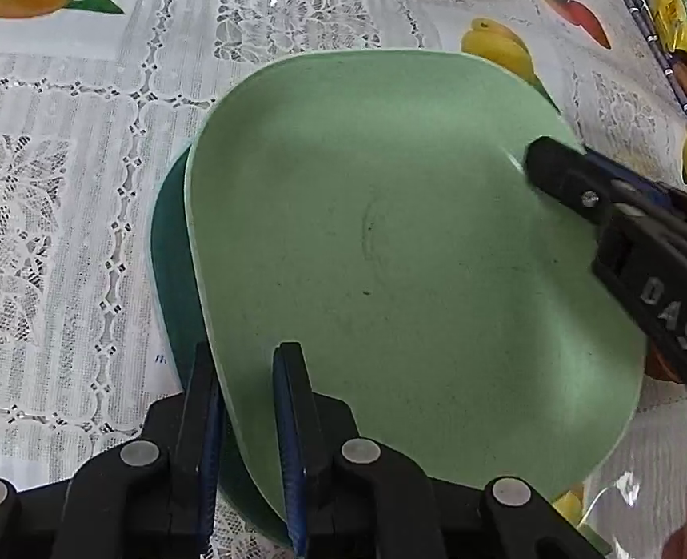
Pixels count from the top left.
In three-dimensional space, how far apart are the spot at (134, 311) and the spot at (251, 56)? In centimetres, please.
11.8 cm
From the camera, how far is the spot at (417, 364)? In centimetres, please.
15.2 cm
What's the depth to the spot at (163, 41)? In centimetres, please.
17.7 cm
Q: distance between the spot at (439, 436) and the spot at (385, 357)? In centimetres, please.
3.2 cm
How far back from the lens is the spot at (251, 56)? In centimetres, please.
19.0 cm
